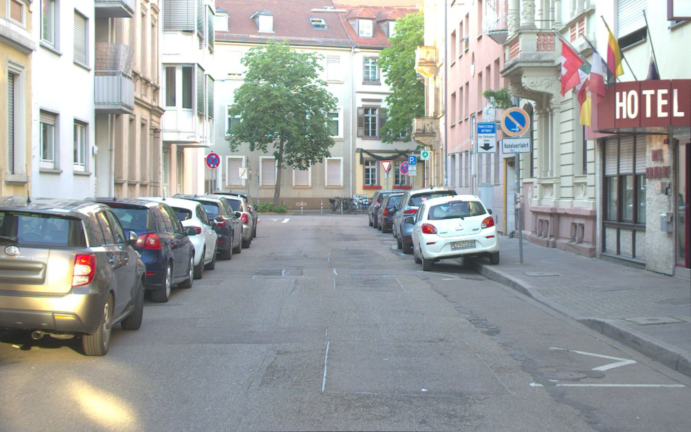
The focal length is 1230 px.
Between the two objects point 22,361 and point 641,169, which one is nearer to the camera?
point 22,361

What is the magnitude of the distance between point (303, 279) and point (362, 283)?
3.41 feet

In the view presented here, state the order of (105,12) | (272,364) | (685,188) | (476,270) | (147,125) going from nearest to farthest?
(272,364)
(685,188)
(476,270)
(105,12)
(147,125)

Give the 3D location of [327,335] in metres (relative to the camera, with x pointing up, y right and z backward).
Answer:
(-1.36, -0.17, -13.59)

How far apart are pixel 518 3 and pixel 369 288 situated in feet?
70.8

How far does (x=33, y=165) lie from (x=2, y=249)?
13768 millimetres

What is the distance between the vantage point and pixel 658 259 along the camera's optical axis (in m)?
22.3

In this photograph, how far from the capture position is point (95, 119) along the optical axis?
31517mm

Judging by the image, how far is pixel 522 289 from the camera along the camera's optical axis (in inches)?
805

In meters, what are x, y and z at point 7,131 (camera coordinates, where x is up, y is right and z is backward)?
(1.48, -6.21, -22.80)

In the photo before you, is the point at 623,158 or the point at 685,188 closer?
the point at 685,188

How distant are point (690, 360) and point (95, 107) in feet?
74.2

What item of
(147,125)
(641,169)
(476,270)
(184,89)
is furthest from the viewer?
(184,89)

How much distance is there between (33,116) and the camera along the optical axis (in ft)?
81.6

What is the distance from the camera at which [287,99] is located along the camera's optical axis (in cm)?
7924

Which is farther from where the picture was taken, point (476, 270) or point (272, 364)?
point (476, 270)

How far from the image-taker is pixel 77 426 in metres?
8.14

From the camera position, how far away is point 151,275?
1464cm

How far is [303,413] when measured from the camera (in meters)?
8.68

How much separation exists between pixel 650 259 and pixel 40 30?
13.0 metres

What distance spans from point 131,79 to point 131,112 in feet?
13.8

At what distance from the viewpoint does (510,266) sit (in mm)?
24358

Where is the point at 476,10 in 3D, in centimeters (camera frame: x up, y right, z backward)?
(818, 546, -5057)
